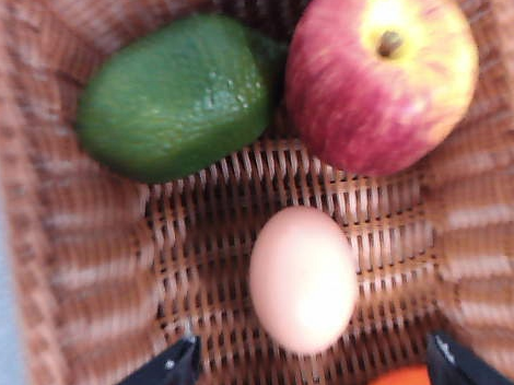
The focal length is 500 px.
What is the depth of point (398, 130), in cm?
17.0
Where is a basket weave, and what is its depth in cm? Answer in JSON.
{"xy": [127, 265], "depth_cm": 20.7}
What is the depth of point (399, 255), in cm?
23.5
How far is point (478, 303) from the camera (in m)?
0.219
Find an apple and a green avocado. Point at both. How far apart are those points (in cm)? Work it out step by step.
Apple: at (381, 82), depth ~ 16.3 cm
Green avocado: at (188, 93), depth ~ 17.5 cm
Offset across the image ~ 6.6 cm
Depth offset = 17.5 - 16.3 = 1.2 cm
Total distance = sqrt(offset across the image**2 + depth offset**2) = sqrt(6.6**2 + 1.2**2) = 6.7 cm
